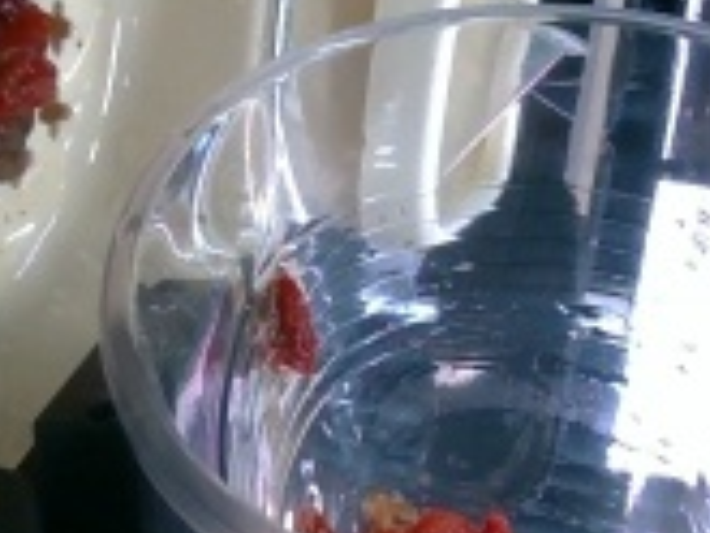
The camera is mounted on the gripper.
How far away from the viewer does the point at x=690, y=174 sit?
120 millimeters
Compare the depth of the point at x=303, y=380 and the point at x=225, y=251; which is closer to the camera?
The point at x=225, y=251
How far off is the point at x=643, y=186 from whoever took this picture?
128 millimeters
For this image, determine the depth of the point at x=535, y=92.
124 millimeters
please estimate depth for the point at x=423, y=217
137 millimeters
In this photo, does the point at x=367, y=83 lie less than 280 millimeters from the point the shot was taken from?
Yes
